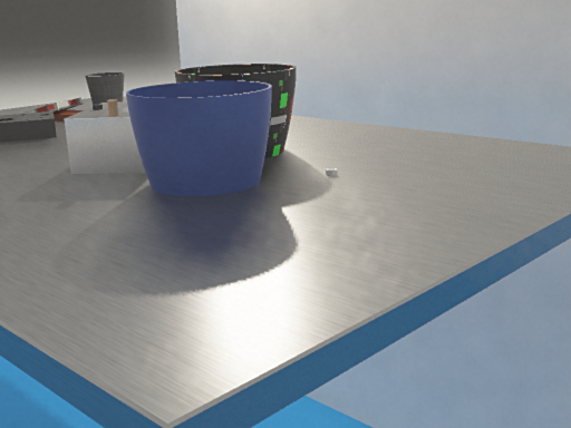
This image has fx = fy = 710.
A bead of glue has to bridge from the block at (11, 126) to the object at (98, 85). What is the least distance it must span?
16 cm
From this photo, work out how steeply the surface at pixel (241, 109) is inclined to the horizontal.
85 deg
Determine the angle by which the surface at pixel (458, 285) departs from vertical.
0 deg
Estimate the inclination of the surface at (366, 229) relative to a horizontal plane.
0 deg
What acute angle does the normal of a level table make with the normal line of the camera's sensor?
73 deg
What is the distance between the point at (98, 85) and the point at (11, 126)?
28 cm
